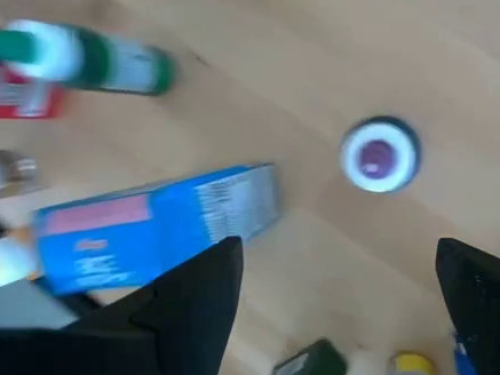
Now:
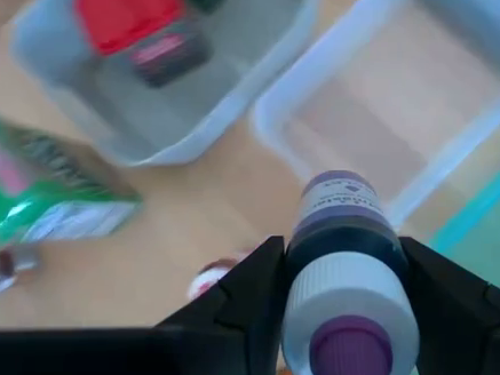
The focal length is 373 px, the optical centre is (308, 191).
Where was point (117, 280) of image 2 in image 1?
out of view
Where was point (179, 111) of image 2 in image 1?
out of view
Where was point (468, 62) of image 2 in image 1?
out of view
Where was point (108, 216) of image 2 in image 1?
out of view
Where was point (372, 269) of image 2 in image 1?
moved
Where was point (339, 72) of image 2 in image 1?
out of view
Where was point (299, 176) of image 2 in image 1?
out of view
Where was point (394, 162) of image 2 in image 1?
out of view
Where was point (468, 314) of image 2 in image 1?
on the gripper
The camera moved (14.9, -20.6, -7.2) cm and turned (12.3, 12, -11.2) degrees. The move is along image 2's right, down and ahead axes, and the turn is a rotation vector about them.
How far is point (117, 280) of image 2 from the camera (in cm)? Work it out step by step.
Same point in image 1: out of view, so can't triangulate
Estimated depth ≈ 32.6 cm
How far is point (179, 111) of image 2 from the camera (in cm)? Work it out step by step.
Same point in image 1: out of view, so can't triangulate
Estimated depth ≈ 32.7 cm
